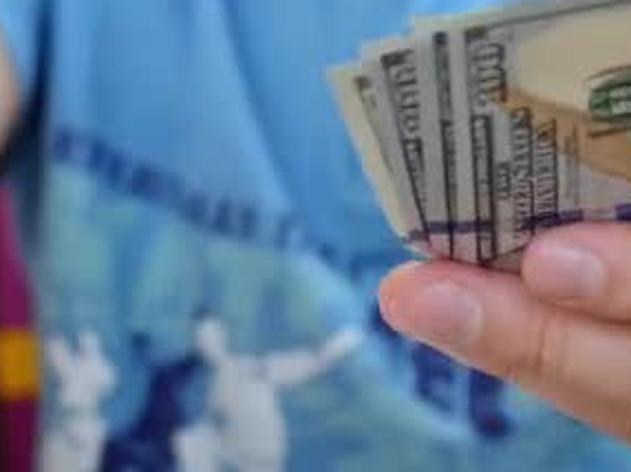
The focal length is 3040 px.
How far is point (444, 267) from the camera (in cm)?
82.8
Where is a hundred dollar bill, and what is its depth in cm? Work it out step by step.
Position in the image: (446, 144)
Opposite edges: (429, 23), (462, 259)
Size in pixels = √((462 - 429)² + (259 - 23)²) = 238 px
True size ≈ 6.3 cm
Distance = focal length × true size / size in pixels = 3040 × 6.3 / 238 = 80.5 cm
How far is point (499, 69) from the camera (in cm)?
80.1
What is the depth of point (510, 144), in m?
0.806
